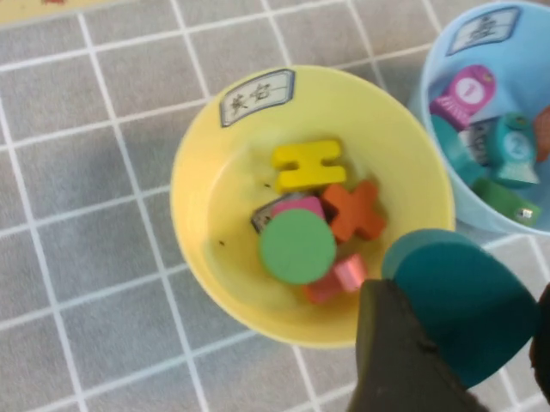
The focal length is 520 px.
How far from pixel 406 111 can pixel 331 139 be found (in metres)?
0.044

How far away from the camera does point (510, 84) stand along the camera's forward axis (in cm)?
29.0

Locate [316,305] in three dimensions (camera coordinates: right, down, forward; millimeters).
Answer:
(18, 43, 238)

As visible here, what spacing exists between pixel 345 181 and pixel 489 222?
70 millimetres

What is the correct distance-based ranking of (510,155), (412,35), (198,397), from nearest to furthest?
1. (198,397)
2. (510,155)
3. (412,35)

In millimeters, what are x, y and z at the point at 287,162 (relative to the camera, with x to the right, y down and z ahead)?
(5, -24, 250)

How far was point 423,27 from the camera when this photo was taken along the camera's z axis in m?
0.297

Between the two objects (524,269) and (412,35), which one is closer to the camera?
(524,269)

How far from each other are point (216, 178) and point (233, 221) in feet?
0.073

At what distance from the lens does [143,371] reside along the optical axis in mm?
227

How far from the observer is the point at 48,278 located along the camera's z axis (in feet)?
0.753

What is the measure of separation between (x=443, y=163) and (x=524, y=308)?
0.116 metres

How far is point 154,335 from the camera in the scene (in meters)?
0.231

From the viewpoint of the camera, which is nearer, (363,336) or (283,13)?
(363,336)

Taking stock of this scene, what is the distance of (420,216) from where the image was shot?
234mm

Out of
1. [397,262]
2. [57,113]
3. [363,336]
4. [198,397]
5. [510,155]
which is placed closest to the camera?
[363,336]

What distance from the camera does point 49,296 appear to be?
8.97 inches

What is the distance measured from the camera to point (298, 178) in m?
0.246

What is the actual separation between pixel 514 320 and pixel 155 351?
0.159m

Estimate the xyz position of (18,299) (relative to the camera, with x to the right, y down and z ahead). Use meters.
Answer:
(-0.110, 0.038, 0.226)

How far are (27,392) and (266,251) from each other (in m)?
0.115

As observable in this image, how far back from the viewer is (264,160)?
0.844ft

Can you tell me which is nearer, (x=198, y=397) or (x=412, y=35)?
(x=198, y=397)
